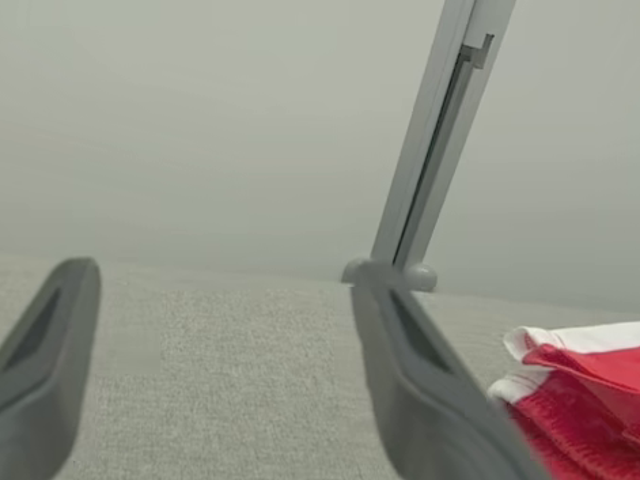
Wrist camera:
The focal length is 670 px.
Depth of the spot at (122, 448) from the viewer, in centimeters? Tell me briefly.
The spot at (122, 448) lies at roughly 26.7 cm from the camera.
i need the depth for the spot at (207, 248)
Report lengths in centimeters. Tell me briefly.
The camera is separated from the spot at (207, 248) by 72.4 cm.
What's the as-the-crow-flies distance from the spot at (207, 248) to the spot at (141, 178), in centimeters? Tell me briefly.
Measured in 3D, the distance from the spot at (207, 248) to the spot at (141, 178) is 10.6 cm.
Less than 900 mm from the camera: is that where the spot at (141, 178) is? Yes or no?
yes
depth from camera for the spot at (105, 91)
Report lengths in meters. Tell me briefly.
From where the picture was taken, the spot at (105, 91) is about 0.629 m away.
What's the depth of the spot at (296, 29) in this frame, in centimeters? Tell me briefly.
From the lens, the spot at (296, 29) is about 63.5 cm away.
